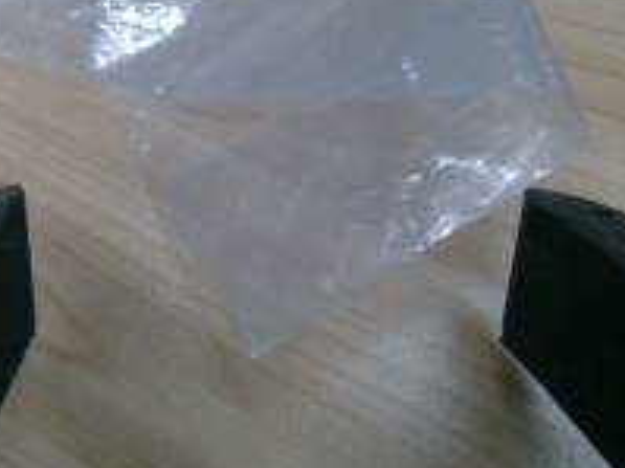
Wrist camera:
Input: Report the depth value at the spot at (563, 444). Give it in centimetres.
Output: 10.7
Input: depth from camera for the spot at (36, 164)
Give it in centimetres.
Output: 12.2
Input: How much distance separates the camera from the spot at (444, 23), in centimetres?
Output: 14.4
Input: depth check: the spot at (268, 431) vs the spot at (76, 29), which is farther
Output: spot at (76, 29)
Input: Which of the spot at (252, 86) and the spot at (61, 284) is at the greater distance from the camera?
Output: spot at (252, 86)
